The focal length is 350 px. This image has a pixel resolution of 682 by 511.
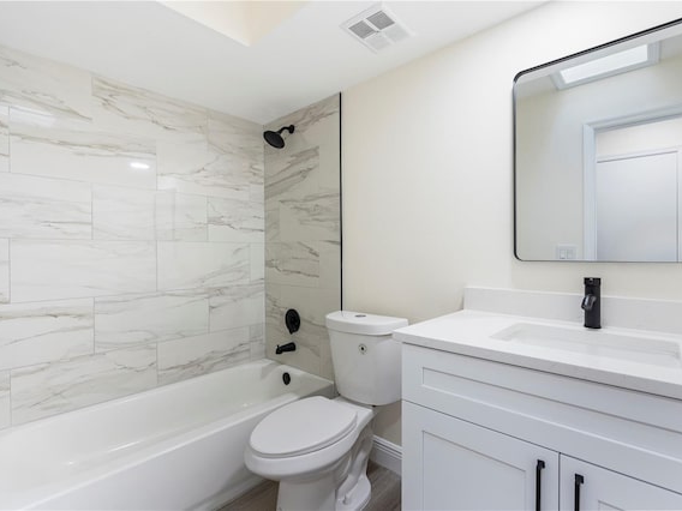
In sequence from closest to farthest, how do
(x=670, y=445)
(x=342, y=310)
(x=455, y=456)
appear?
(x=670, y=445), (x=455, y=456), (x=342, y=310)

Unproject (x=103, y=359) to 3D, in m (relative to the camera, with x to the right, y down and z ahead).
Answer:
(-1.28, 0.56, 1.97)

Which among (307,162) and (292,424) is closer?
(292,424)

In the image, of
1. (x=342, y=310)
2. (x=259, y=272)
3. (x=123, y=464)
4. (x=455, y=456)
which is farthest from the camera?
(x=259, y=272)

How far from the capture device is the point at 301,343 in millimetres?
2387

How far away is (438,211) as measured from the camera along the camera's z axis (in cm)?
167

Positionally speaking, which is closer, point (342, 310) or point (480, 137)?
point (480, 137)

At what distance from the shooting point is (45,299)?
5.89 feet

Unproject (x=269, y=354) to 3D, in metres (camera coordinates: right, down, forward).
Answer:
(-0.53, 0.74, 2.67)

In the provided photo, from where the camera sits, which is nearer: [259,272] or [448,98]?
[448,98]

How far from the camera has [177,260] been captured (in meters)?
2.24

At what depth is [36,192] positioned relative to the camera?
177 centimetres

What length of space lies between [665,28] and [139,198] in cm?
247

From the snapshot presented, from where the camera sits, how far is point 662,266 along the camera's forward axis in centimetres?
111

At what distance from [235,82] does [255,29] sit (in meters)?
0.44

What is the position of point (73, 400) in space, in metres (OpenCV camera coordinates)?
(-1.37, 0.75, 1.88)

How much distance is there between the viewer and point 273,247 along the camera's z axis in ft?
8.52

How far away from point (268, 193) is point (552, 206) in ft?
6.26

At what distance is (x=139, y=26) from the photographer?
5.03ft

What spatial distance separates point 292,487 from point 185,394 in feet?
3.39

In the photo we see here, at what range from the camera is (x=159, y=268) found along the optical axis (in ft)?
7.11

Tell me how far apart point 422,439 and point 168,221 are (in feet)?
6.17

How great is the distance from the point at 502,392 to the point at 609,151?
936 millimetres
